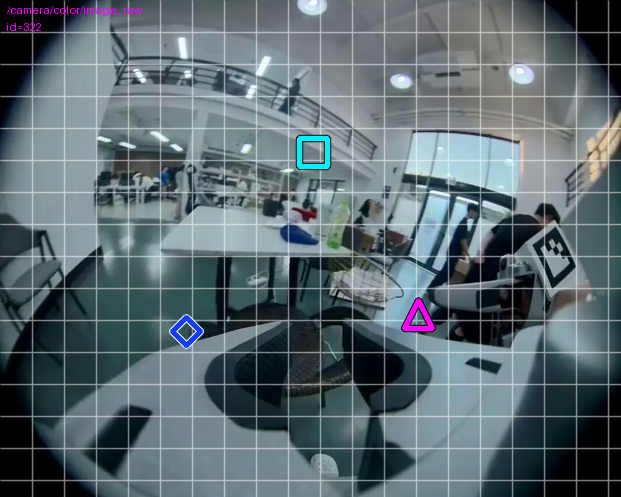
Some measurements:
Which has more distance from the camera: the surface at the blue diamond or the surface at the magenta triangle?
The surface at the magenta triangle
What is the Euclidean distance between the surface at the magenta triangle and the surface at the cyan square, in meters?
4.52m
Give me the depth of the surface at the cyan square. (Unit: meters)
3.86m
